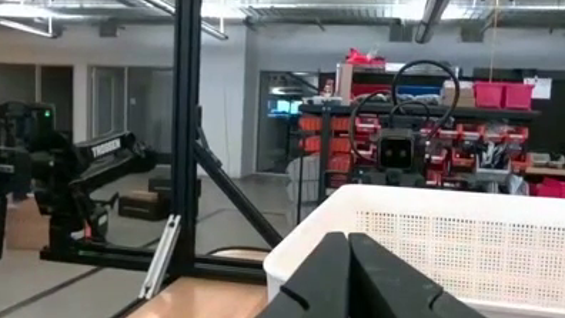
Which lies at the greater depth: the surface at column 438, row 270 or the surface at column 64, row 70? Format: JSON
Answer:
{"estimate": "surface at column 64, row 70"}
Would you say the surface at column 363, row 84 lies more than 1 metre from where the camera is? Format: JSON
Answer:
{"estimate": true}
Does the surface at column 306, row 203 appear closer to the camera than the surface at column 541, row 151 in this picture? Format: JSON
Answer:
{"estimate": true}
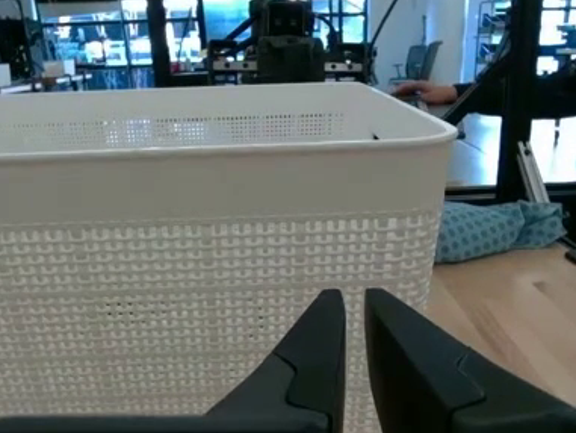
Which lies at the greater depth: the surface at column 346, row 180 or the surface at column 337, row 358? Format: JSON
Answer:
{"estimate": "surface at column 346, row 180"}
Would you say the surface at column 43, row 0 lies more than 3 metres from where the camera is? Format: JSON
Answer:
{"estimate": true}
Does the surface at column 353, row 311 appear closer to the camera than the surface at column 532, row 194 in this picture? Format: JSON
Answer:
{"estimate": true}
